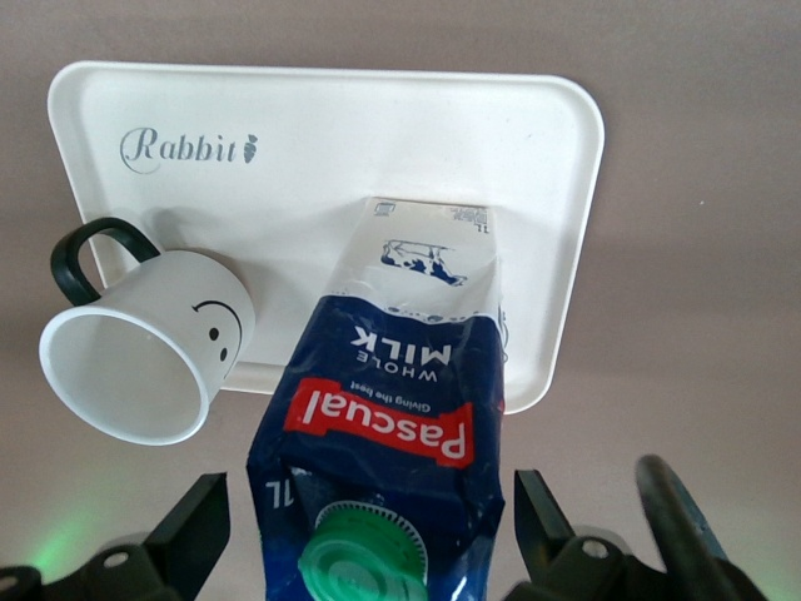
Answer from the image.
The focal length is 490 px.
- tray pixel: column 552, row 188
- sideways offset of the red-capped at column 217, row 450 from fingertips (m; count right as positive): Red-capped not found
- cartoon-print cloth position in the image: No cartoon-print cloth visible
